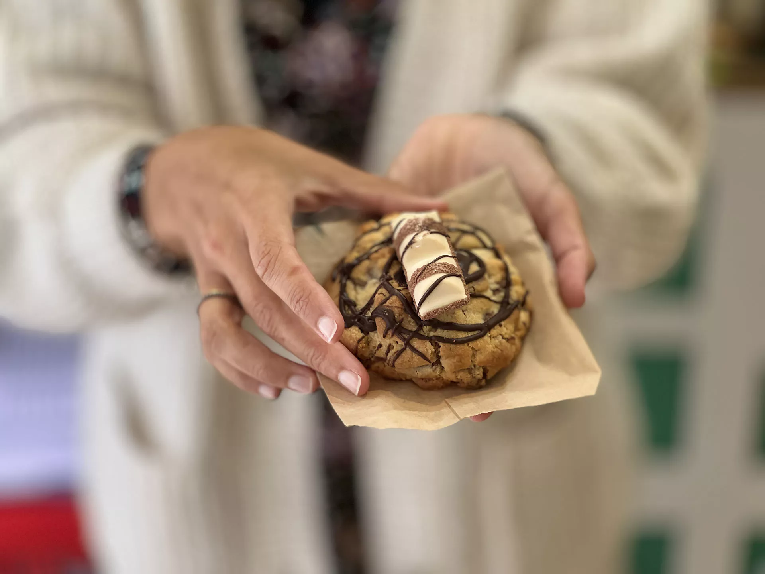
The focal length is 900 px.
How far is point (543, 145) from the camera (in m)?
0.444
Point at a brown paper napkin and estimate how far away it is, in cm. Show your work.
Location: (513, 384)
Edge pixels: (320, 377), (561, 304)
Apparent size = √((561 − 320)² + (377 − 304)²) = 252 px
Actual size ≈ 11.4 cm
Depth = focal length × actual size ÷ apparent size = 900 × 11.4 ÷ 252 = 40.7 cm
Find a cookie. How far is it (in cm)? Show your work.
Location: (439, 335)
Edge pixels: (326, 287), (528, 329)
Apparent size = √((528 − 326)² + (329 − 287)²) = 206 px
Actual size ≈ 9.1 cm
Depth = focal length × actual size ÷ apparent size = 900 × 9.1 ÷ 206 = 39.8 cm
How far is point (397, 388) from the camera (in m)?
0.392
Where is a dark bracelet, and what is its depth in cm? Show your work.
Location: (136, 216)
Edge pixels: (128, 154), (161, 271)
Apparent size = √((161 − 128)² + (271 − 154)²) = 122 px
Actual size ≈ 6.1 cm
Depth = focal length × actual size ÷ apparent size = 900 × 6.1 ÷ 122 = 45.0 cm
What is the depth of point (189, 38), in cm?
47.0
